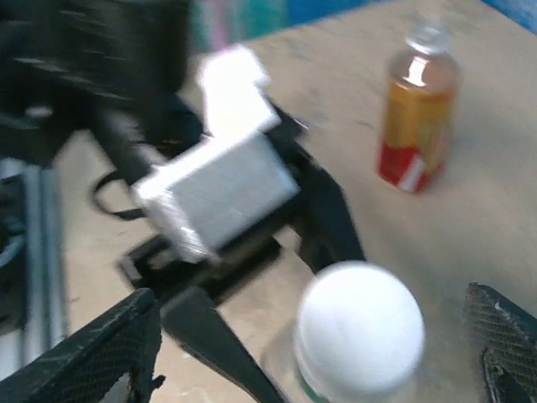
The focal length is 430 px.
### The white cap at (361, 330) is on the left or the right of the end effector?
Hmm, right.

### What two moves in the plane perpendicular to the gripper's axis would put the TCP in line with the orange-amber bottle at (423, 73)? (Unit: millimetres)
Move the gripper 96 mm to the right and 32 mm down.

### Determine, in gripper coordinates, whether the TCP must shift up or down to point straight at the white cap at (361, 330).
For pointing at the white cap at (361, 330), the required vertical shift in the tool frame is down.

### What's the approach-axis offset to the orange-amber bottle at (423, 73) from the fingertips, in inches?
I'd say 12 in.

